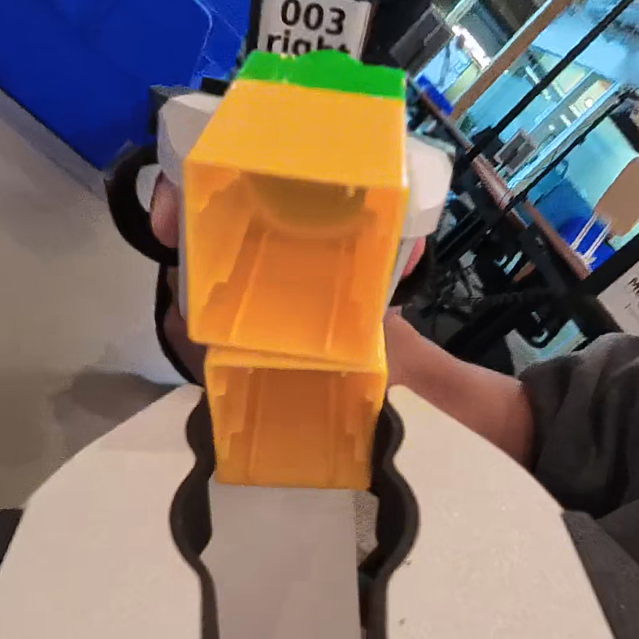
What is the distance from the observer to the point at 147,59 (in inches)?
13.98

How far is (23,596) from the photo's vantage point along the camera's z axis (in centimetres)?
7.3

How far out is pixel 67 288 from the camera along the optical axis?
281 mm

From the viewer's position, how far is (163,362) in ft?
0.96

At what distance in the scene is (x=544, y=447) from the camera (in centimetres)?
43.2

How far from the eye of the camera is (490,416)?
44.2 centimetres

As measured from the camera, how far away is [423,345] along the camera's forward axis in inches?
16.13

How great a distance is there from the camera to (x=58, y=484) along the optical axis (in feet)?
0.31

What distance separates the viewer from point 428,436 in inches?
4.23
